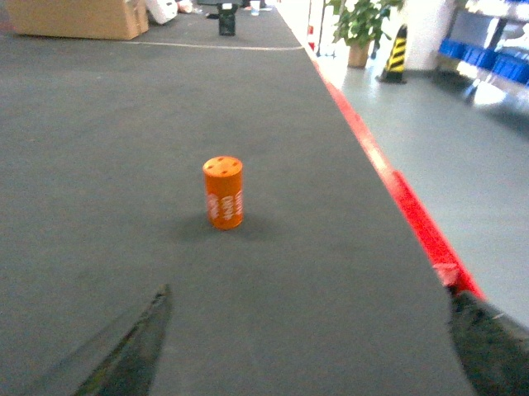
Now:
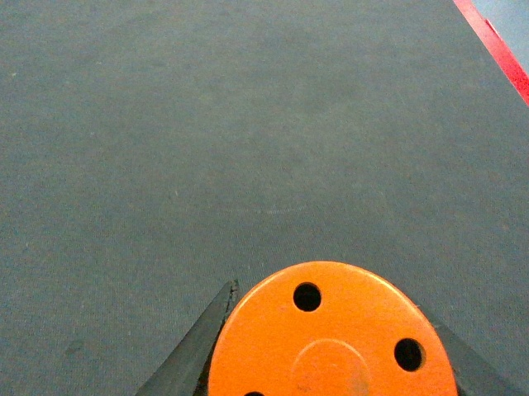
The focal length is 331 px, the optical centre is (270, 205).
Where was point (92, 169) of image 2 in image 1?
[91, 191]
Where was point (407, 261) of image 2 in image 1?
[286, 230]
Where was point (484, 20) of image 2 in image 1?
[355, 114]
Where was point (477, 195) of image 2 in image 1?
[331, 199]
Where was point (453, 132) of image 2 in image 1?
[323, 170]
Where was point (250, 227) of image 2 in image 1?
[194, 217]
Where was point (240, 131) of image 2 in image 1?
[191, 171]
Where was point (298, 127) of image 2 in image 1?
hidden
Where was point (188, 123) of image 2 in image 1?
[157, 167]
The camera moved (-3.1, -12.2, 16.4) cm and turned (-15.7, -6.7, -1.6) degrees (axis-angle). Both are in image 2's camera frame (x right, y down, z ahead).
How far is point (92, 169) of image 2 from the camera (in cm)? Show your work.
Match in image 1: (91, 191)
Lens distortion: small
Corrected for the turn = (91, 191) rotated by (15.7, 6.7, 1.6) degrees = (132, 95)
Parallax in y = 95 − 169 = -74 px
Pixels from centre = 95 − 205 = -110 px
Depth = (focal length × move down − pixels from centre × move ahead) ÷ parallax = (331 × (-12.2) − (-110) × 16.4) ÷ (-74) = (-4038.2 − (-1804)) ÷ (-74) = -2234.2 ÷ (-74) = 30.2 cm
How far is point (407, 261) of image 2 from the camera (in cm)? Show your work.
Match in image 1: (286, 230)
Lens distortion: small
Corrected for the turn = (286, 230) rotated by (15.7, 6.7, 1.6) degrees = (327, 139)
Parallax in y = 139 − 261 = -122 px
Pixels from centre = 139 − 205 = -66 px
Depth = (focal length × move down − pixels from centre × move ahead) ÷ parallax = (331 × (-12.2) − (-66) × 16.4) ÷ (-122) = (-4038.2 − (-1082.4)) ÷ (-122) = -2955.8 ÷ (-122) = 24.2 cm
